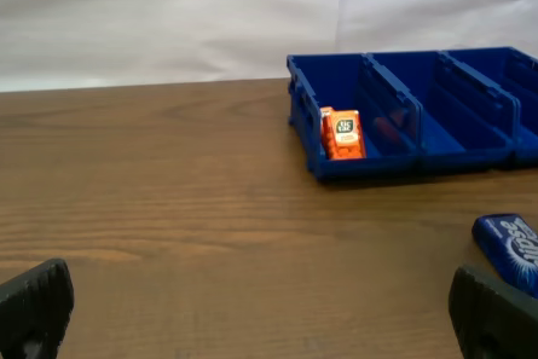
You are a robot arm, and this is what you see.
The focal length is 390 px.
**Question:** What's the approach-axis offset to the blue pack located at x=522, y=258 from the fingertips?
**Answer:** 15.5 centimetres

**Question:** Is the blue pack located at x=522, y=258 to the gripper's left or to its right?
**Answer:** Right

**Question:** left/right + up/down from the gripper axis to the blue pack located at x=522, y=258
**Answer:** Right 18.5 centimetres, down 12.5 centimetres

